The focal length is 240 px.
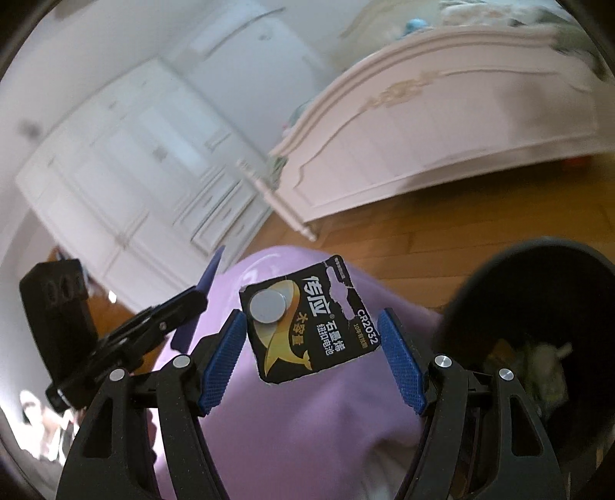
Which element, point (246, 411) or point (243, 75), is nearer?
point (246, 411)

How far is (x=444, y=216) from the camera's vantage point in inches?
36.06

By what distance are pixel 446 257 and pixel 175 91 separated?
307.0 cm

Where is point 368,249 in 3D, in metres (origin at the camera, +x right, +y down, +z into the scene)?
(0.290, -0.035, 1.146)

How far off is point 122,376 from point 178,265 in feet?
7.298

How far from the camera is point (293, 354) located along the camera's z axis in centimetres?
11.3

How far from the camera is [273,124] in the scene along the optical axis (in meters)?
2.535

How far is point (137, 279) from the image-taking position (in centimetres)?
169.8

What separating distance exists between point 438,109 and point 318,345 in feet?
2.815

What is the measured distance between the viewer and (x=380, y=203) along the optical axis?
1.326m

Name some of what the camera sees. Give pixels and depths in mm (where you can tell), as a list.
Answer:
- battery card (311,323): 120 mm
- black bin (538,346)

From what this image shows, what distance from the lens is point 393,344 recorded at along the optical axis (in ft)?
0.333

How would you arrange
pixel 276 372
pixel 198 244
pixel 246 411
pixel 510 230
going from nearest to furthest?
pixel 276 372, pixel 246 411, pixel 510 230, pixel 198 244

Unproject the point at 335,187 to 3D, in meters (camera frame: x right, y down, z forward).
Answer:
(0.130, -0.349, 1.154)

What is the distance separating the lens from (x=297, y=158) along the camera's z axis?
1.081 metres

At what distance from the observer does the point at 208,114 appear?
2.228 metres

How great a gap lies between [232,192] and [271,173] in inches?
51.52

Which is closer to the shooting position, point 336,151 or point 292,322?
point 292,322
